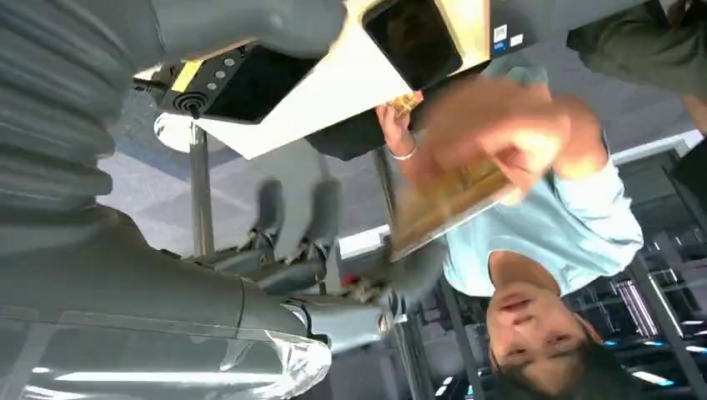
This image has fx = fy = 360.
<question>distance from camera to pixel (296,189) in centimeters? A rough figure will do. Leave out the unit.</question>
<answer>120</answer>
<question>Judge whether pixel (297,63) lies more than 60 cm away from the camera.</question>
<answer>No.</answer>
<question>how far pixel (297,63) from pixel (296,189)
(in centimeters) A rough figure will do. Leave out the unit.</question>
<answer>80</answer>
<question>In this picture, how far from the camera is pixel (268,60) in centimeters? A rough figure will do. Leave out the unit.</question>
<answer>39</answer>
